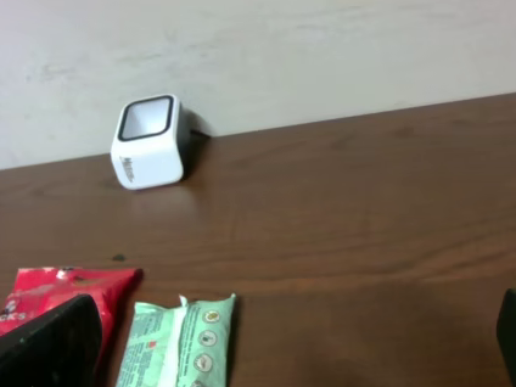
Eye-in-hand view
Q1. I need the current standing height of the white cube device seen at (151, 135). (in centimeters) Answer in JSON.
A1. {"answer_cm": 8}

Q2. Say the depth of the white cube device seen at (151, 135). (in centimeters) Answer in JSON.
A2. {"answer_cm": 50}

